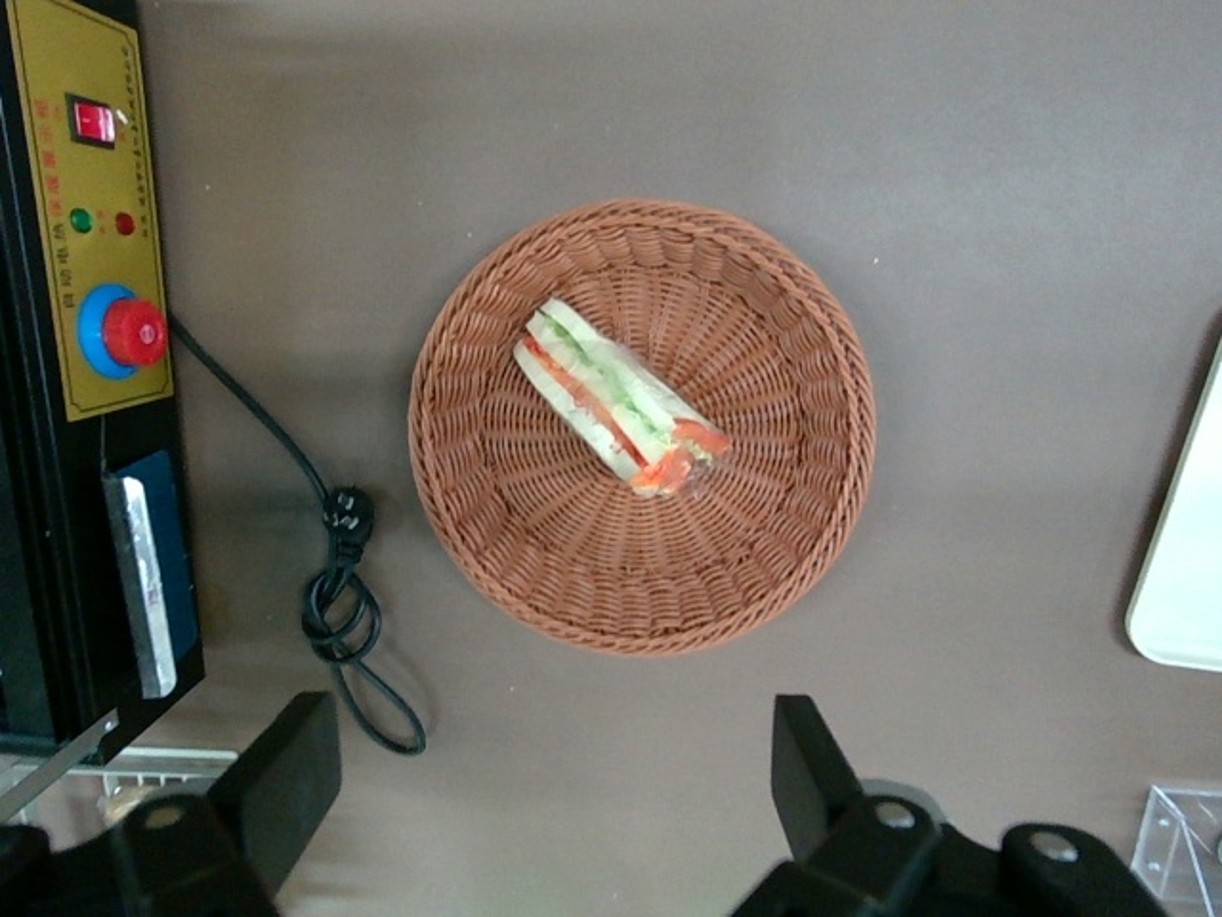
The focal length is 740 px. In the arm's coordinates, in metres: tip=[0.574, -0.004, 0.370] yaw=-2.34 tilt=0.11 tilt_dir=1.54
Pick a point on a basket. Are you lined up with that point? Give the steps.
Basket: at (613, 572)
Spot straight below the gripper: (628, 458)
Error right in the image ≈ -0.017 m
Error up in the image ≈ -0.111 m
Image right, in the arm's axes = (cos(yaw), sin(yaw)) = (cos(-2.34), sin(-2.34)) = (-0.696, -0.718)
Image up, in the arm's axes = (-sin(yaw), cos(yaw)) = (0.718, -0.696)
Move = error right × image right + error up × image up = -0.017 × (-0.696, -0.718) + (-0.111) × (0.718, -0.696) = (-0.068, 0.089) m
New position = tip + move = (0.574, -0.004) + (-0.068, 0.089) = (0.506, 0.085) m
Length of the move = √((-0.068)² + 0.089²) = 0.112 m
Lined up (within 0.02 m)? 0.112 ≥ 0.02, so no
